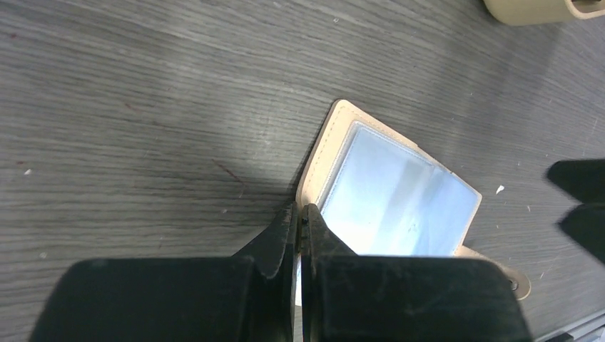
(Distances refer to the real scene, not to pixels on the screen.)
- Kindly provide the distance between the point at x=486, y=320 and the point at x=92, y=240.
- 5.0 in
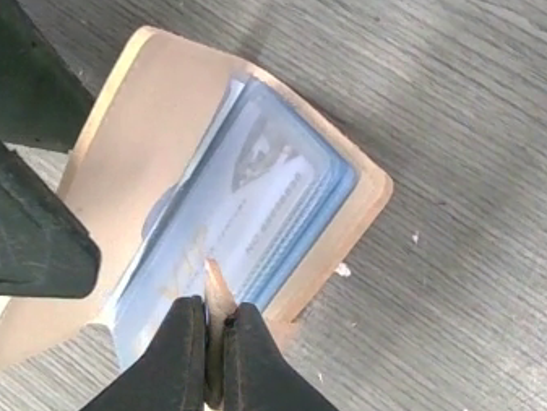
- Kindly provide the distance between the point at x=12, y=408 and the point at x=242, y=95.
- 6.4 in
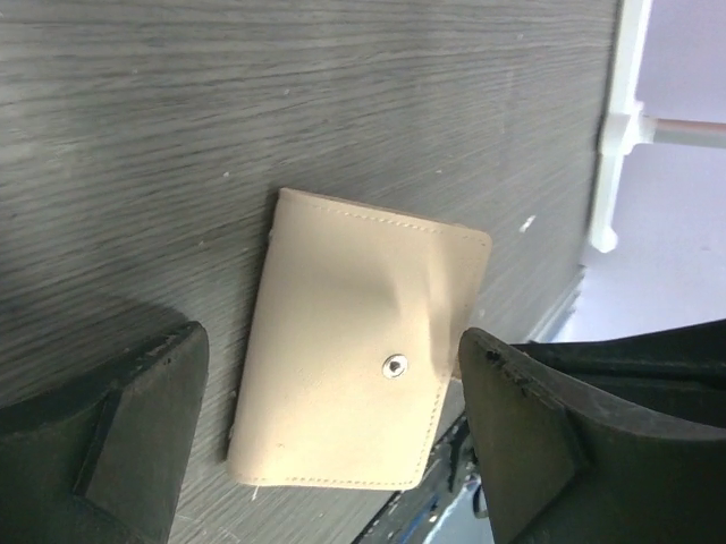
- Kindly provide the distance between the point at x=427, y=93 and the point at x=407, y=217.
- 3.2 in
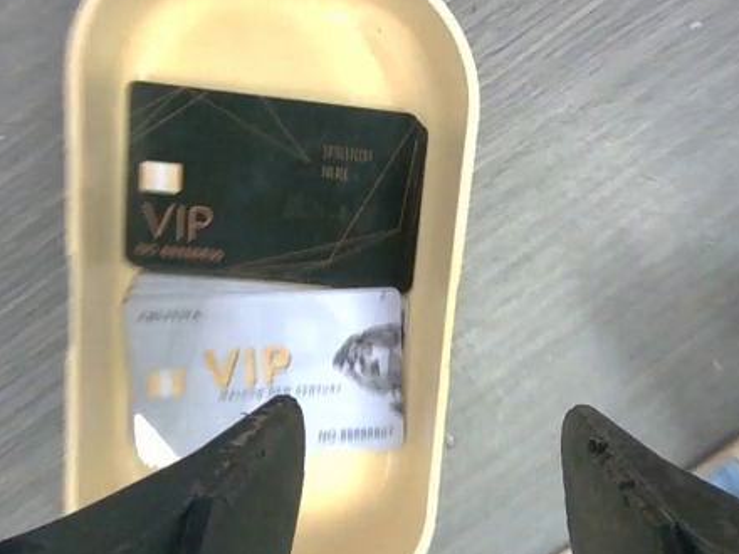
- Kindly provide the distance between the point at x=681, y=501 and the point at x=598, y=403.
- 6.7 in
